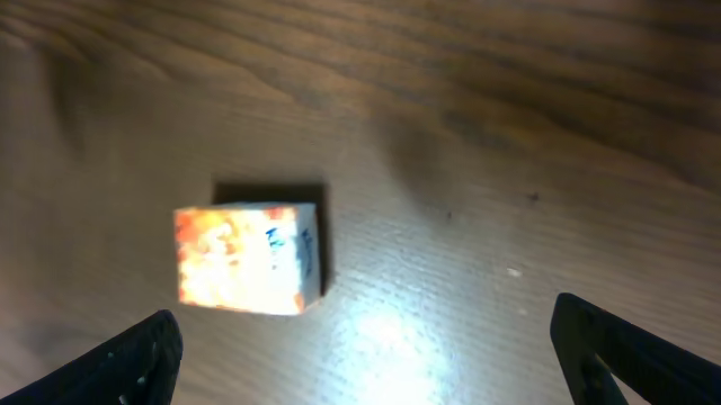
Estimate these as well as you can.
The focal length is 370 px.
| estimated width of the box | 7.5 cm |
